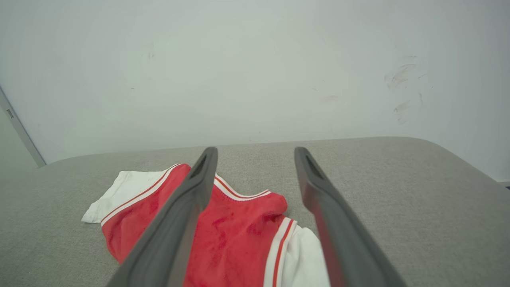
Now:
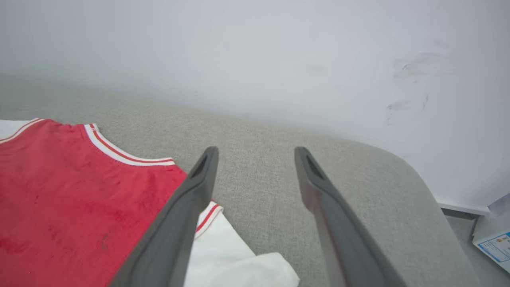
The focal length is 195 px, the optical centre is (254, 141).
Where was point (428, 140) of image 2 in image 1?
[439, 126]
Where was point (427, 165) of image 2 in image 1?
[450, 149]
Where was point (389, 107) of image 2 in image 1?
[395, 110]
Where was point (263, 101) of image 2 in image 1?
[298, 131]
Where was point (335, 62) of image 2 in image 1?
[343, 89]
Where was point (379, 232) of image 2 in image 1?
[417, 172]
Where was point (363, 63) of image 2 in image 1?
[363, 84]
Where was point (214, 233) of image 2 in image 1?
hidden
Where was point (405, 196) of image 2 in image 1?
[429, 154]
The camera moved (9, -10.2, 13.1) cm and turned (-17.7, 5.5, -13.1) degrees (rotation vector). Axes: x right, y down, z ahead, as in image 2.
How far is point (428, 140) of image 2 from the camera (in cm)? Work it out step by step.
In image 1: (439, 126)
Lens distortion: too large to triangulate
Depth by eye ~ 48.6 cm
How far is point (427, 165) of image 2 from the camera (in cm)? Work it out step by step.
In image 1: (450, 149)
Lens distortion: too large to triangulate
Depth by eye ~ 53.9 cm
